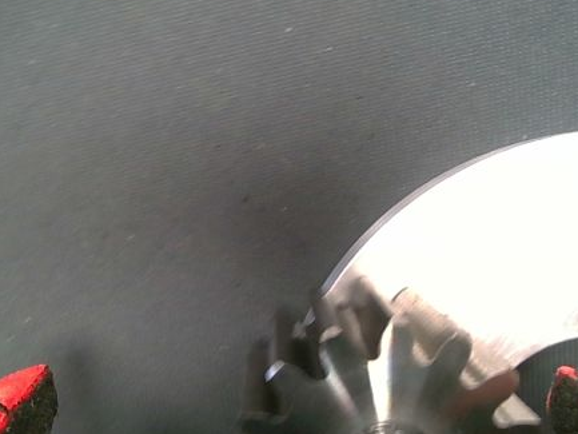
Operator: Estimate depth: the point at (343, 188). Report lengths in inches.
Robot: 4.4in
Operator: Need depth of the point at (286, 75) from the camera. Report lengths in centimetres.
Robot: 10.8cm
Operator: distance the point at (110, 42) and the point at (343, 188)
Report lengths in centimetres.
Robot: 5.7cm
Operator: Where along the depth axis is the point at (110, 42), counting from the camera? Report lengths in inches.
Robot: 4.1in
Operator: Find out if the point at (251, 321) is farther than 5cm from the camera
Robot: yep
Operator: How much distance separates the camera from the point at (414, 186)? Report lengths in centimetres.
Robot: 11.3cm
